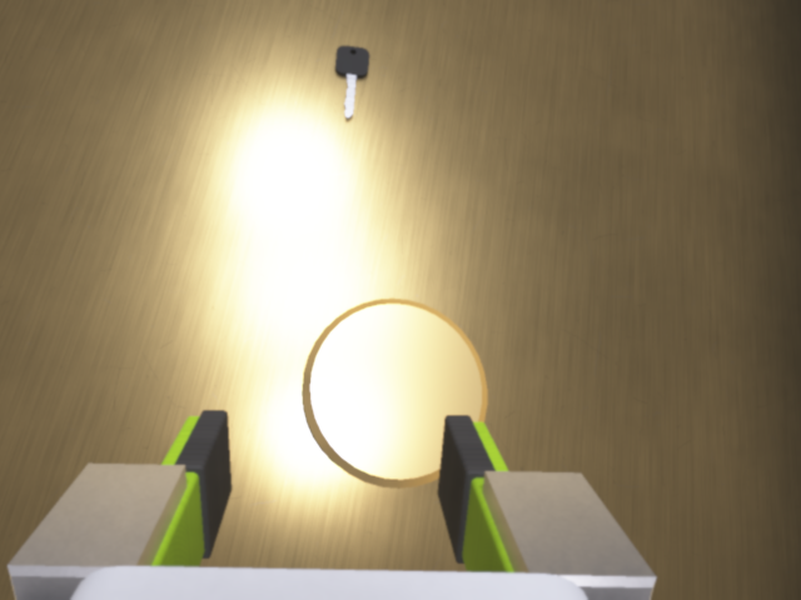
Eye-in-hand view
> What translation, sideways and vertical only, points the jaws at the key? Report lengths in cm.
0.8 cm right, then 12.2 cm up
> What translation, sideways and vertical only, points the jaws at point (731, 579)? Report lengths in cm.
19.4 cm right, then 12.6 cm down
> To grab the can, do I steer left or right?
right
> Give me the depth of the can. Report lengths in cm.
21.7 cm
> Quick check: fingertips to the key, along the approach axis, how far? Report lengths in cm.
21.7 cm
